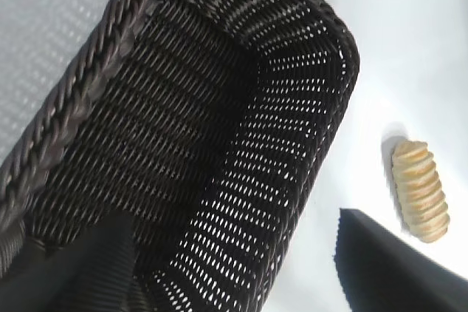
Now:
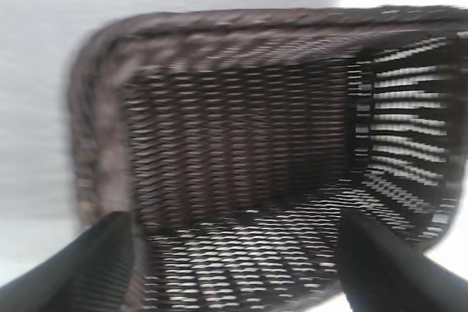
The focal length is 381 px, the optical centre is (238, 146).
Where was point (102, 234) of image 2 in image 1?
on the gripper
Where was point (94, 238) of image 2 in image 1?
on the gripper
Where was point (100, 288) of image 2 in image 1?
on the gripper
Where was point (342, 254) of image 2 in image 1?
on the gripper
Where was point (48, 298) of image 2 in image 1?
on the gripper
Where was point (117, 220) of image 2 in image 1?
on the gripper
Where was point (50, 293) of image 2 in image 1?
on the gripper
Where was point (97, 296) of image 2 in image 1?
on the gripper
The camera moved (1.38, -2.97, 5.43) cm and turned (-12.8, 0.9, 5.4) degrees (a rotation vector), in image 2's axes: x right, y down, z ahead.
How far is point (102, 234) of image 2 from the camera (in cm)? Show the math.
Match in image 1: it moves with the camera, so can't triangulate
Estimated depth: about 9.6 cm
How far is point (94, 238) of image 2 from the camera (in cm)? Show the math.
Match in image 1: it moves with the camera, so can't triangulate
Estimated depth: about 9.4 cm
